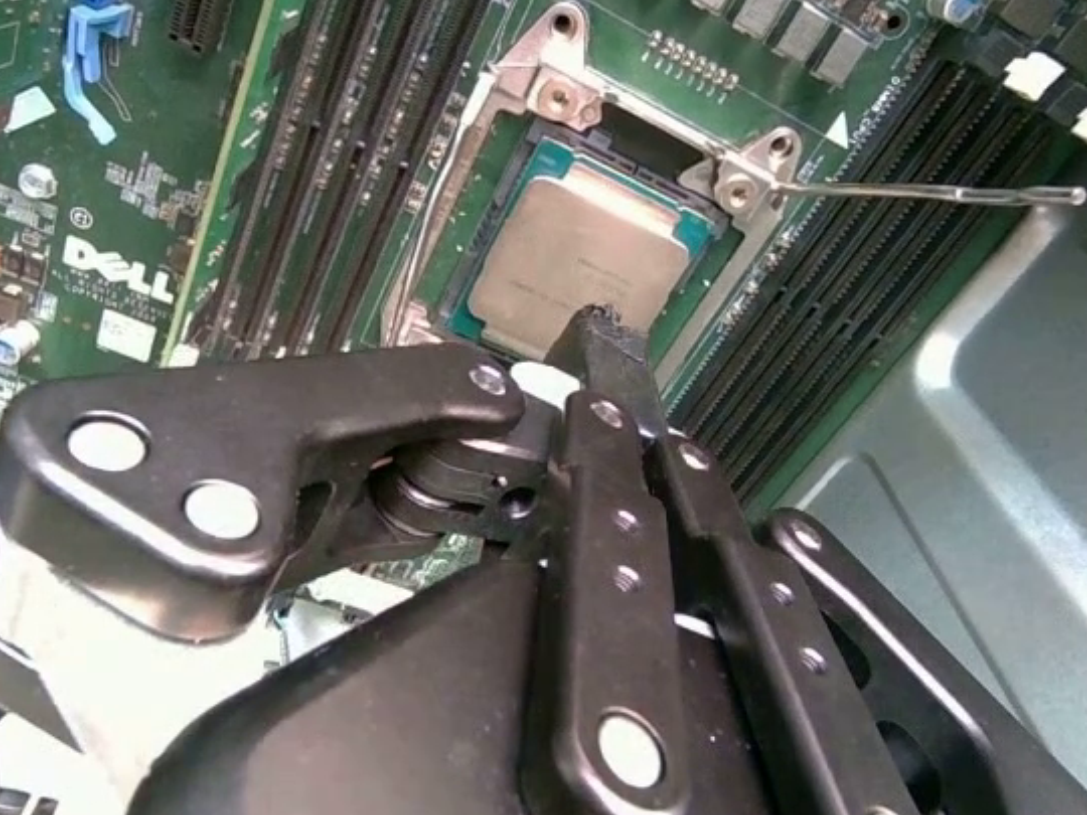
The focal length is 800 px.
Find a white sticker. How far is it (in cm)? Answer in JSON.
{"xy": [123, 335], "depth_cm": 20.3}
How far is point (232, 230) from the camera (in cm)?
18.2
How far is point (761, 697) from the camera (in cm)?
8.4
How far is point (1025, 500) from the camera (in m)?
0.167
